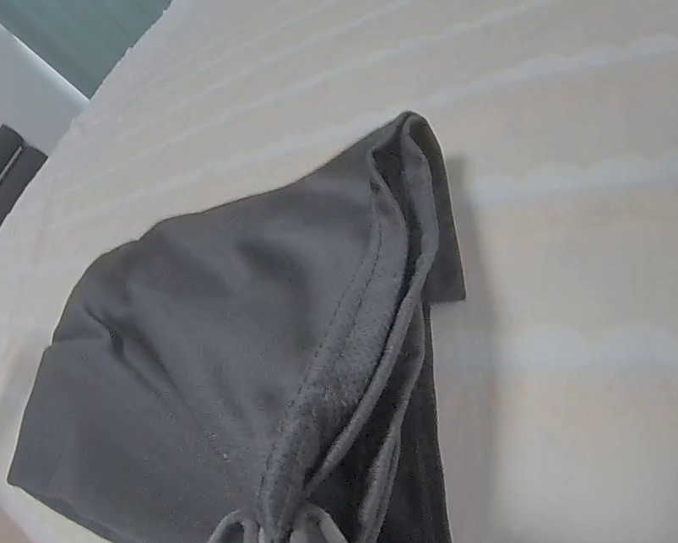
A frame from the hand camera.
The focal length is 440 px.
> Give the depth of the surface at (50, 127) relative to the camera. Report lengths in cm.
Around 208.3cm.
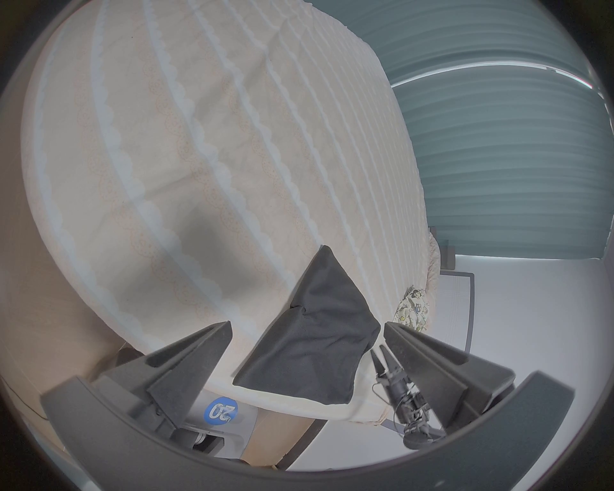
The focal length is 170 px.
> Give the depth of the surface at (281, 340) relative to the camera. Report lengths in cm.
Around 17.8cm.
